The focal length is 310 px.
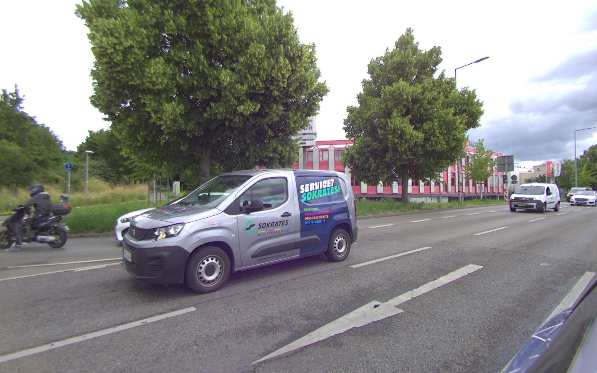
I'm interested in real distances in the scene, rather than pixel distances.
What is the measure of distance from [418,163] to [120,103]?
61.4ft

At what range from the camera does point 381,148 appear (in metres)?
20.1

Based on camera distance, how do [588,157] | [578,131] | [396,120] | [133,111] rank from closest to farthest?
[133,111] < [396,120] < [578,131] < [588,157]

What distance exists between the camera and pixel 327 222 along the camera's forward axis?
588 centimetres

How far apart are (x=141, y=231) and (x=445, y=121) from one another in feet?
62.0

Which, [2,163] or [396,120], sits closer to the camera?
[396,120]

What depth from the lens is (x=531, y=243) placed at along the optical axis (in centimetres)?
782

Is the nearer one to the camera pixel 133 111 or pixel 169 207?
pixel 169 207

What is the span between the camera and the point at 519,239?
846 centimetres

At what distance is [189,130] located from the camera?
12.0 meters

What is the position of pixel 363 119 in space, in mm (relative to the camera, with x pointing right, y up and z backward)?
(4857, 4326, -21792)

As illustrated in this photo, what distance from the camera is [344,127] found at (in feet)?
82.0

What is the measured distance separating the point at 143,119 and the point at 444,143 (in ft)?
53.7

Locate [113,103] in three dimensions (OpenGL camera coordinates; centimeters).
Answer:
(-750, 316, -1283)

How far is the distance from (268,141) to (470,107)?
1546 centimetres

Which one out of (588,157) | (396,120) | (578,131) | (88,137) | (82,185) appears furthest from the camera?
(588,157)

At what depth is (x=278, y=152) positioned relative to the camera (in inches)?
548

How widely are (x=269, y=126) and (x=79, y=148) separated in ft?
176

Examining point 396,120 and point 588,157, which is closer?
point 396,120

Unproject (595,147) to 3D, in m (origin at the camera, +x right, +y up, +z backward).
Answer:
(57.01, 6.43, -58.44)

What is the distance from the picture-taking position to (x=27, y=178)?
68.5 ft

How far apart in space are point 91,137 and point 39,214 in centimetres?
4384

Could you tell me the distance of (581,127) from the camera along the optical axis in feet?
163
